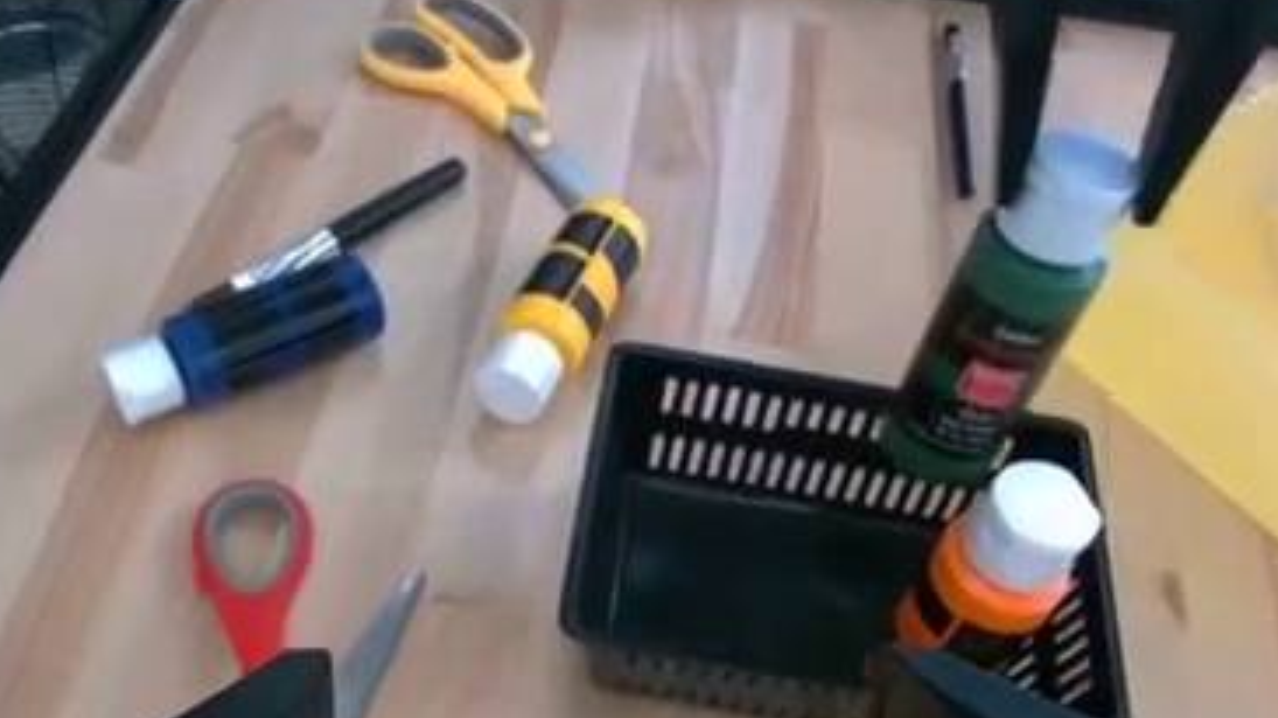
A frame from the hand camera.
> If this image were split down the middle into two tiles, which tile would lack the red scissors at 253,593, left or right?
right
> If the image is cropped to the columns between its left edge and the white cap at 1076,190's center, is the red scissors's center inside the crop?
yes
> Should a rope on the green bottle at 1038,253 be pulled leftwards to centre it in the frame?
yes
> If the green bottle at 1038,253 swapped spots with whatever lies at the centre of the frame, would the green bottle at 1038,253 head left or right?
left
